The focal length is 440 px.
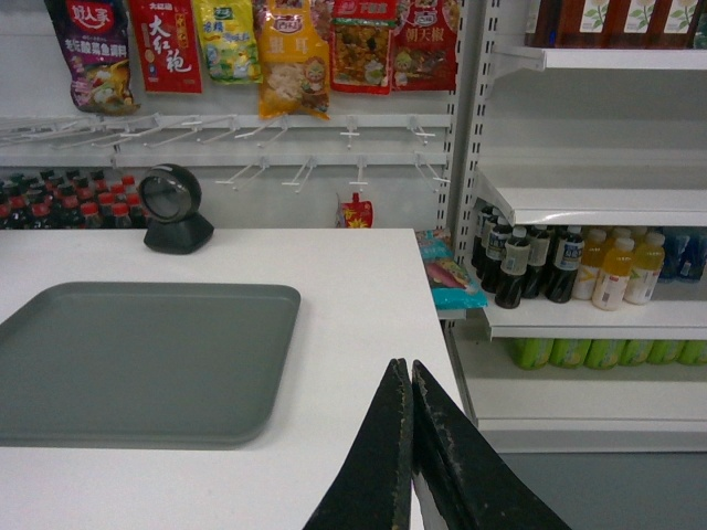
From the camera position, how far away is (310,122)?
1101 millimetres

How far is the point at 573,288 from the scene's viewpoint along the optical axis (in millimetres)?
1111

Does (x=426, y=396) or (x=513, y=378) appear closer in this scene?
(x=426, y=396)

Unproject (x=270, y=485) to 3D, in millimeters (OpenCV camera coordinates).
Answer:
(-75, 173, 358)

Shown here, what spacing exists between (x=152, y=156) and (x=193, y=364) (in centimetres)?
86.5

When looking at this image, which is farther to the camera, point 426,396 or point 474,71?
point 474,71

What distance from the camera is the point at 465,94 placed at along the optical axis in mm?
1116

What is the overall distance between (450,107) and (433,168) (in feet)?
0.521

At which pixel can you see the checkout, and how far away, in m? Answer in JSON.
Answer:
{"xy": [365, 287], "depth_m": 0.625}

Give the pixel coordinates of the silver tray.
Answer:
(145, 358)

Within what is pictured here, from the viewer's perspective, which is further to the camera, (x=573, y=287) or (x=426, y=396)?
(x=573, y=287)

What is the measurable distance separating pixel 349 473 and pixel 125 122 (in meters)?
1.246

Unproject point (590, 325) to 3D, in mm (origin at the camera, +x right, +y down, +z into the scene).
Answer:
(540, 123, 1048)

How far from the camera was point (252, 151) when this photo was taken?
1149mm

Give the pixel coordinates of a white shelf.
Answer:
(597, 201)

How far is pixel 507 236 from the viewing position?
1065 mm

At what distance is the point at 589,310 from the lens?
1.093m

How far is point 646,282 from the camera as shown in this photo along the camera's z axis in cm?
106.5

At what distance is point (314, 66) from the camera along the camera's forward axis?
1009 mm

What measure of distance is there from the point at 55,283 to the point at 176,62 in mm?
631
